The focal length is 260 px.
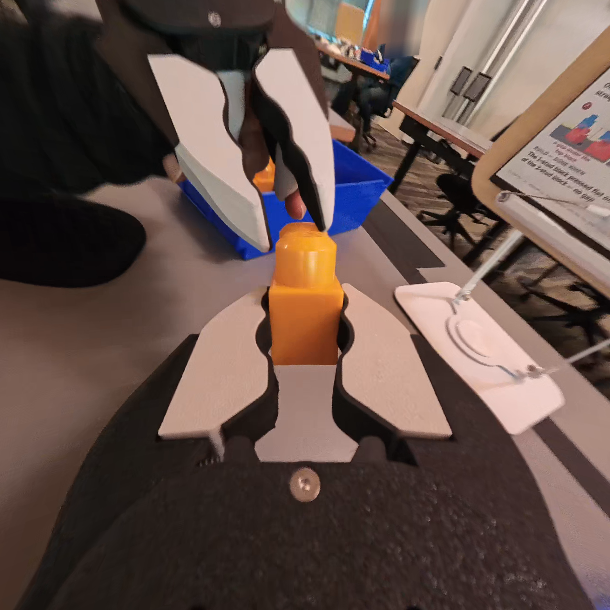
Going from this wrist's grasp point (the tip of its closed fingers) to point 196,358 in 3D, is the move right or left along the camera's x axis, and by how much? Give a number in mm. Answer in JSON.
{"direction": "left", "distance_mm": 35}

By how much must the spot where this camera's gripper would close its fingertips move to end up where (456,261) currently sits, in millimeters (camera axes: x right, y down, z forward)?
(316, -83, 391)

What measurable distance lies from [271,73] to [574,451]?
1.524ft

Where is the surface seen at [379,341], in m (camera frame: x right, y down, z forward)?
(0.026, 0.013, 0.090)

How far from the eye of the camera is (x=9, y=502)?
15.0 cm

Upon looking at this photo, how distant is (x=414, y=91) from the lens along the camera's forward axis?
4.422m

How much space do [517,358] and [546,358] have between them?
7.5 centimetres

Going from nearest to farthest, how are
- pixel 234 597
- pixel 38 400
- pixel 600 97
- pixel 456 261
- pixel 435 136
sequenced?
pixel 234 597, pixel 38 400, pixel 600 97, pixel 456 261, pixel 435 136

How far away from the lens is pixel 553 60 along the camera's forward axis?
3315 mm

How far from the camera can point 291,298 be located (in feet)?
0.348

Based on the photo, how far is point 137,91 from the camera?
0.105 m

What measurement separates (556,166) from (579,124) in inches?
1.62

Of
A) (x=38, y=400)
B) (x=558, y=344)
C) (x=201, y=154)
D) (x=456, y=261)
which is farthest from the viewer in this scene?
(x=558, y=344)

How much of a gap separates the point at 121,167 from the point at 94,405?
0.617 feet

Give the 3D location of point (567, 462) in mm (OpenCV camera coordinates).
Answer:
(290, 174, 283)

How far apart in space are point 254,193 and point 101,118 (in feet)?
0.536

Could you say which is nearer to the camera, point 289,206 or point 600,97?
point 289,206

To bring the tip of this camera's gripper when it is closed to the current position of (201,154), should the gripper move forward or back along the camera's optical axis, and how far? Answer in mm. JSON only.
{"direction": "back", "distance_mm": 36}

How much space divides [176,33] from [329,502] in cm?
18.2

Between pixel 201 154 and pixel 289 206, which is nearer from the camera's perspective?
pixel 201 154

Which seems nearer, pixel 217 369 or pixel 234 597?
pixel 234 597

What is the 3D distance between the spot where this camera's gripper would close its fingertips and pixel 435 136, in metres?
2.636

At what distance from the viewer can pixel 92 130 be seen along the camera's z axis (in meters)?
0.186

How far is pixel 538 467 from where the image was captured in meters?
0.268

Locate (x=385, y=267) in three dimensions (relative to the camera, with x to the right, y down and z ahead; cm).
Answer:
(13.7, -6.5, 43.8)

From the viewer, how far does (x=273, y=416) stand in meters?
0.078

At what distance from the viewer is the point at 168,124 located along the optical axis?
10.7 centimetres
